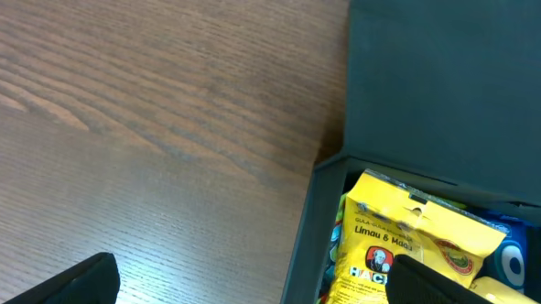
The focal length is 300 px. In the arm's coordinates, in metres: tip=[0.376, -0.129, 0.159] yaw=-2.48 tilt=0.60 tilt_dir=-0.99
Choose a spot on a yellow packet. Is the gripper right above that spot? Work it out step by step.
Yellow packet: at (399, 221)
Going straight down, the gripper lands at: (238, 230)
Error right in the image: about 0.115 m
Error up in the image: about 0.012 m
Image right, in the arm's axes = (cos(yaw), sin(yaw)) = (cos(-2.48), sin(-2.48)) = (-0.789, -0.614)
Image up, in the arm's axes = (-sin(yaw), cos(yaw)) = (0.614, -0.789)
Move = error right * image right + error up * image up = 0.115 * (-0.789, -0.614) + 0.012 * (0.614, -0.789) = (-0.083, -0.080) m
Goal = tip + move = (0.376, -0.129) + (-0.083, -0.080) = (0.293, -0.209) m
Distance to move = sqrt((-0.083)^2 + (-0.080)^2) = 0.115 m
Lined up (within 0.02 m)? 0.115 >= 0.02, so no
